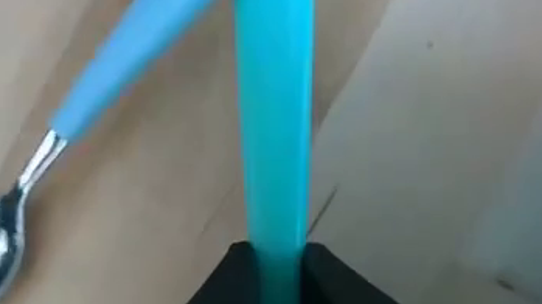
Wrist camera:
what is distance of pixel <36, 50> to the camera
It's roughly 5.6 in from the lens.
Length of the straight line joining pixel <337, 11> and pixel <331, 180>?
About 1.8 in.
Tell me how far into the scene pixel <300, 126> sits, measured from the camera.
The depth is 4.1 in.
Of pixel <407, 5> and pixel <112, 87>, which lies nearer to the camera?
The nearer one is pixel <112, 87>.
